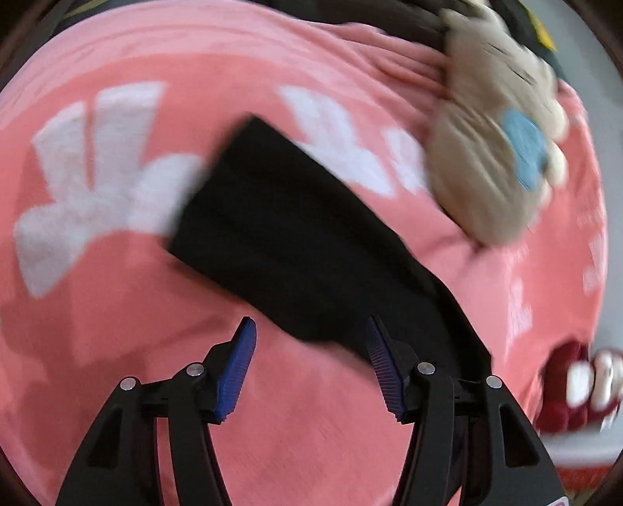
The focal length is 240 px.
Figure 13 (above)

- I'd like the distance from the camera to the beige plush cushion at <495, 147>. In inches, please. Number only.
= 8.7
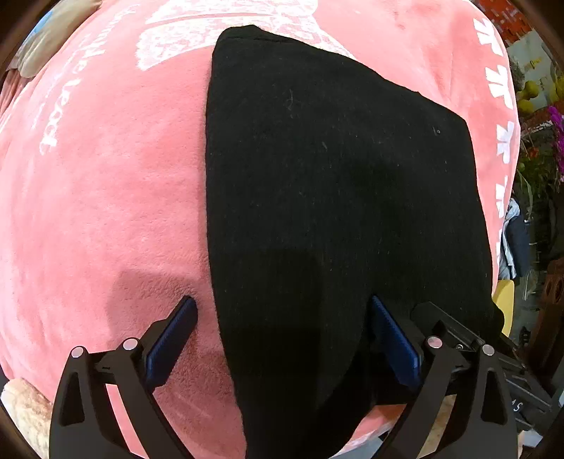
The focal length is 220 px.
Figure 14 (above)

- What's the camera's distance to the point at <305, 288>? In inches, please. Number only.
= 4.2
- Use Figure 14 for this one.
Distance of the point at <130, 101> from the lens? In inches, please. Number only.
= 3.8
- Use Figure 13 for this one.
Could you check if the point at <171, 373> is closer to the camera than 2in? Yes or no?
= no
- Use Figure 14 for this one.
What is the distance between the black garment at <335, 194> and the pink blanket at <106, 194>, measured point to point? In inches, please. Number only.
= 5.1
